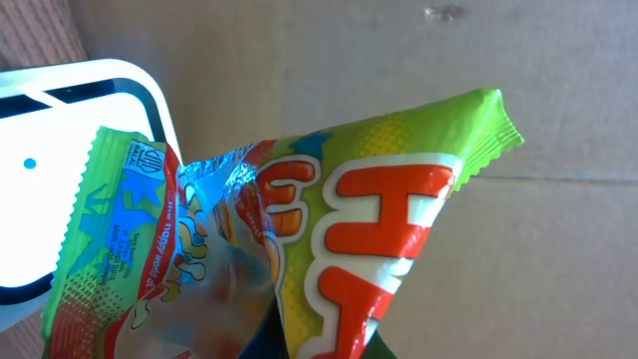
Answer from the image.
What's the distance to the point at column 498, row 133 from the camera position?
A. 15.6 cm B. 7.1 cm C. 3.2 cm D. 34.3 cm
B

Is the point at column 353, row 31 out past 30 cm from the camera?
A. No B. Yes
A

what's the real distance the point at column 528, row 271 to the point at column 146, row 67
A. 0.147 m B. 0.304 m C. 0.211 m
B

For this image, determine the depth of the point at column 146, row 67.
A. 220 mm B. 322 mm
A

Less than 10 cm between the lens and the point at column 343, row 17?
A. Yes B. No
B

